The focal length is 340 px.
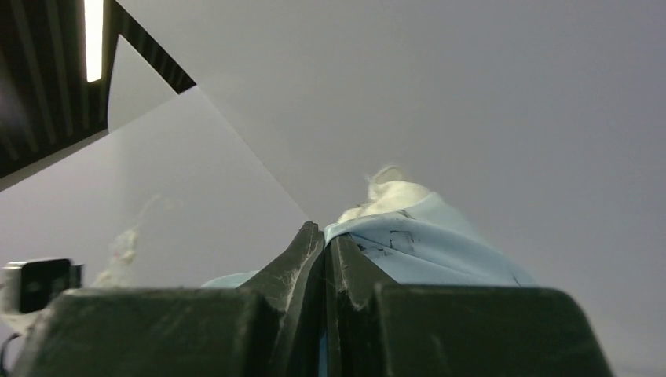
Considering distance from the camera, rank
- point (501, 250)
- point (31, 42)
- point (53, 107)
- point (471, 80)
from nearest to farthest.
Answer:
1. point (471, 80)
2. point (501, 250)
3. point (31, 42)
4. point (53, 107)

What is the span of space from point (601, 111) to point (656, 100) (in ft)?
0.146

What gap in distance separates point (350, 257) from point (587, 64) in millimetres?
406

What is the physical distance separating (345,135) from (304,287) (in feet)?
1.915

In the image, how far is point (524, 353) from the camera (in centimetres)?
3.0

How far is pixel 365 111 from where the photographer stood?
0.584 meters

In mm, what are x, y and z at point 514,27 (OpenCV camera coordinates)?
(208, -182, 382)

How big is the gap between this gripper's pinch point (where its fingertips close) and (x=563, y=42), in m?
0.376

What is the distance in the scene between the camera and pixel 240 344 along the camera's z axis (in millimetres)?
31

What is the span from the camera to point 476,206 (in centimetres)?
56.8

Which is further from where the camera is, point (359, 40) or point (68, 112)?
point (68, 112)

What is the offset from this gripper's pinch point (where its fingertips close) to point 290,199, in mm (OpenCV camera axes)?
(-104, 11, 759)

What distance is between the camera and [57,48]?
2.102 meters

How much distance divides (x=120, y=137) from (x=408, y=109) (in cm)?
61.1

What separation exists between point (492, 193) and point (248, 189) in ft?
1.844

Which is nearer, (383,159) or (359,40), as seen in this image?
(359,40)

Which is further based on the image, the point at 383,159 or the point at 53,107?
the point at 53,107

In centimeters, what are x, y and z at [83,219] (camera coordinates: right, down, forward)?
(-48.5, 6.2, 66.2)

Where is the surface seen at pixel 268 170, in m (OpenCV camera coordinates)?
(-0.161, -0.047, 0.897)

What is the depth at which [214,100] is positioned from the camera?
85.5 cm

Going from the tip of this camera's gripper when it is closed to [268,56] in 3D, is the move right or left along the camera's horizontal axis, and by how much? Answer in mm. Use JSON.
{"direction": "left", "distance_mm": 112}

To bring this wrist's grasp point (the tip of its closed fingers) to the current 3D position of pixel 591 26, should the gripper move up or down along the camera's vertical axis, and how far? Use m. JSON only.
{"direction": "up", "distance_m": 0.183}

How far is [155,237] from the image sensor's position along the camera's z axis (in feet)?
2.360

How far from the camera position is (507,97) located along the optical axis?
43.2 centimetres

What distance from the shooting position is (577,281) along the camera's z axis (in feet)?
1.761

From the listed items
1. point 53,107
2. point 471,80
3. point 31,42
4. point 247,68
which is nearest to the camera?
point 471,80

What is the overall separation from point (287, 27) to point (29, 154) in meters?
2.912
